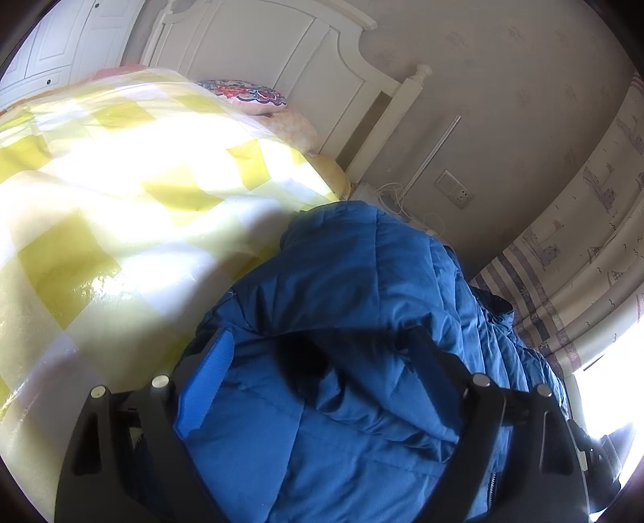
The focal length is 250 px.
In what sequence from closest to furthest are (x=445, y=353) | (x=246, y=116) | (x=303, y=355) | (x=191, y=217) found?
(x=445, y=353) < (x=303, y=355) < (x=191, y=217) < (x=246, y=116)

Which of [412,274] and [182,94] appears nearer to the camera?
[412,274]

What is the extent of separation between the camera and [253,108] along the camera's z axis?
24.97 inches

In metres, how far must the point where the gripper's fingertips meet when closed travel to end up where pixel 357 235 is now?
0.065

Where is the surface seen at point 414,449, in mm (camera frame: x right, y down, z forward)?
(64, 128, 127)

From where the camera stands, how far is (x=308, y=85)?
0.812 m

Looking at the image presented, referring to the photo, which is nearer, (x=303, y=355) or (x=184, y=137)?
(x=303, y=355)

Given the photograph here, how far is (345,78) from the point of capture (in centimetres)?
75.9

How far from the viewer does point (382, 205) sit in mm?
869

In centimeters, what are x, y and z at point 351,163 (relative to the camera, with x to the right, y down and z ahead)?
(12.2, -40.3, 93.6)

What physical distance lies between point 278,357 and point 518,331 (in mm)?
820

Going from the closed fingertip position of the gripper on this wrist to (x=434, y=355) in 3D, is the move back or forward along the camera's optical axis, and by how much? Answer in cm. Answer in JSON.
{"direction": "back", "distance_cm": 4.7}

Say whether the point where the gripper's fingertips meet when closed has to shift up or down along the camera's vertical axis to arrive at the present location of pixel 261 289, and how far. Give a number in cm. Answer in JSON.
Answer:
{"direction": "up", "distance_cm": 2.1}

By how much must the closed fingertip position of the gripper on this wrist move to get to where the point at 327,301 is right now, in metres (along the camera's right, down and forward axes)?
(0.003, -0.017, -0.010)

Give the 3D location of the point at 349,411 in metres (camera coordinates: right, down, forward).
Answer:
(0.014, 0.075, 0.110)

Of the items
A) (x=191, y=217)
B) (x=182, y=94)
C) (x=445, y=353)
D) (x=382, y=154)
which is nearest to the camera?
(x=445, y=353)

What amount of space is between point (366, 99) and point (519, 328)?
0.978 m

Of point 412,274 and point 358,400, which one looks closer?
point 358,400

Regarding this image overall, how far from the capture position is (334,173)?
33.91 inches

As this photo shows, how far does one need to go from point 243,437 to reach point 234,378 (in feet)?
0.103

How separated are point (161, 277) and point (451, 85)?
107.6cm

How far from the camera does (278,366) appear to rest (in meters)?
0.124

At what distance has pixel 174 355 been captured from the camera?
0.120 m

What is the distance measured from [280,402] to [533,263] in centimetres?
92.9

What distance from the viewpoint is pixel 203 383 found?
7.4cm

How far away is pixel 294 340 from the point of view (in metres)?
0.133
